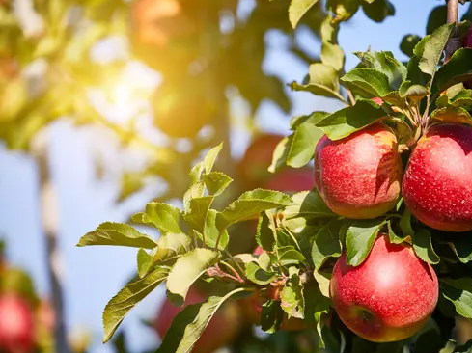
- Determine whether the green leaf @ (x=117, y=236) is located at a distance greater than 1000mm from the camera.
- no
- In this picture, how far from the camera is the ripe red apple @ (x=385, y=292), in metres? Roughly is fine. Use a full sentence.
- Measured from the camera, the ripe red apple @ (x=385, y=292) is 0.77m away.
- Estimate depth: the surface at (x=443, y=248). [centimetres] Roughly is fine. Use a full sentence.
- The depth of the surface at (x=443, y=248) is 81cm.
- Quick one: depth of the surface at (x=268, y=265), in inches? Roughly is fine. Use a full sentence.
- Seen from the camera, the surface at (x=268, y=265) lies at a depth of 31in.
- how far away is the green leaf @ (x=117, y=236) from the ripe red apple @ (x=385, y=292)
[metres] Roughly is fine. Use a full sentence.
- The Euclidean distance from the ripe red apple @ (x=385, y=292) to the green leaf @ (x=117, y=236) measures 0.20m.
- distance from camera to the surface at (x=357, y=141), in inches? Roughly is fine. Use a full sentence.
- The surface at (x=357, y=141) sits 31in from the camera.
